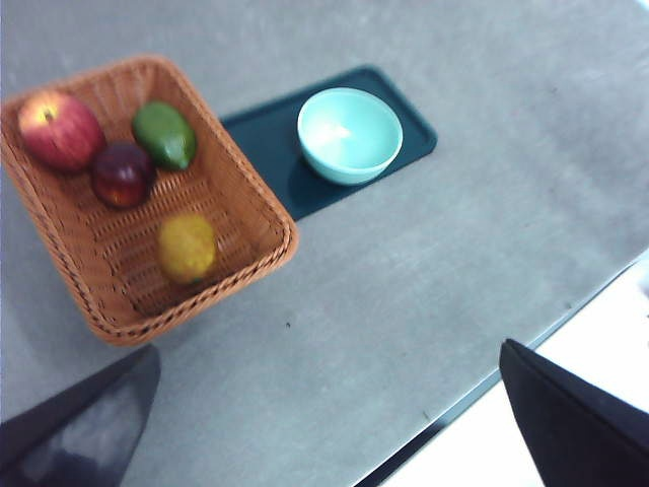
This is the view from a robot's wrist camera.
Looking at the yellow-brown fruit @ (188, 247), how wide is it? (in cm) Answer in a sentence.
A gripper closing on the yellow-brown fruit @ (188, 247) needs an opening of about 5 centimeters.
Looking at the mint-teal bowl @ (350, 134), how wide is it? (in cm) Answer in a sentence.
A gripper closing on the mint-teal bowl @ (350, 134) needs an opening of about 12 centimeters.
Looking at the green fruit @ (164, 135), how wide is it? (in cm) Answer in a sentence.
A gripper closing on the green fruit @ (164, 135) needs an opening of about 5 centimeters.
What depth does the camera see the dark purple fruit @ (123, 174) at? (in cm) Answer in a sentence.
The z-distance from the camera to the dark purple fruit @ (123, 174) is 43 centimeters.
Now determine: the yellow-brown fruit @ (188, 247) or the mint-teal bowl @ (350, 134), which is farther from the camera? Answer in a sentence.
In terms of distance to the camera, between the yellow-brown fruit @ (188, 247) and the mint-teal bowl @ (350, 134) the larger belongs to the mint-teal bowl.
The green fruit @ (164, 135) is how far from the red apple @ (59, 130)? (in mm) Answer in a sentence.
The 3D distance between the red apple @ (59, 130) and the green fruit @ (164, 135) comes to 92 millimeters.
